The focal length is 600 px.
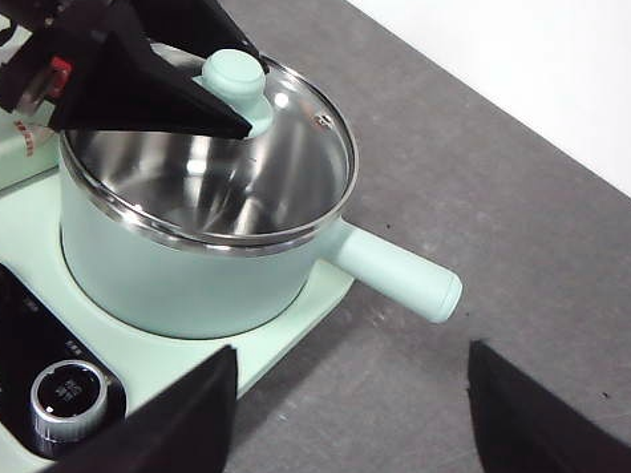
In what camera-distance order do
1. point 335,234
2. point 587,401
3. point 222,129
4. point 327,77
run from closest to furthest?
1. point 222,129
2. point 335,234
3. point 587,401
4. point 327,77

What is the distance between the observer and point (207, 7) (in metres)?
0.312

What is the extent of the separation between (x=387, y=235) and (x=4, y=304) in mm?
302

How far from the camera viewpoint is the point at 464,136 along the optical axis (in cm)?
66.0

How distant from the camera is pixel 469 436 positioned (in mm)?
421

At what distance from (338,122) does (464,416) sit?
0.230m

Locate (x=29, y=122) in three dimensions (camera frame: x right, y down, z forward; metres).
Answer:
(-0.168, -0.068, 0.365)

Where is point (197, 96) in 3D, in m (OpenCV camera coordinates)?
(-0.053, -0.063, 0.271)

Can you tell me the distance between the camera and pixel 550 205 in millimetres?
625

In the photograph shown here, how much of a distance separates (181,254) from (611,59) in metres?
0.547

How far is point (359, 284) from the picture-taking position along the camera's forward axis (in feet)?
1.570

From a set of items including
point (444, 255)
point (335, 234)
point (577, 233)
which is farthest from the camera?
point (577, 233)

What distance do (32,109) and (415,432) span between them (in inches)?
11.97

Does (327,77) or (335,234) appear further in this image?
(327,77)

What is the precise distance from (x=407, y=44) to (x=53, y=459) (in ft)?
2.065

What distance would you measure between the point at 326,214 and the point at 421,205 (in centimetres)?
26.9

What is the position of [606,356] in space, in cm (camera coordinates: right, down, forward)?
(25.1, 10.4, 50.7)

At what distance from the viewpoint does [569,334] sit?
51.2 cm

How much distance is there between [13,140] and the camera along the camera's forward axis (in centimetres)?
35.7

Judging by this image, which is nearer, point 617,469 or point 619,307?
point 617,469

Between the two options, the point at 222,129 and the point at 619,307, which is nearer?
the point at 222,129

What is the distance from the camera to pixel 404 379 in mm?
434

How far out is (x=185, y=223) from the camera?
37.4cm
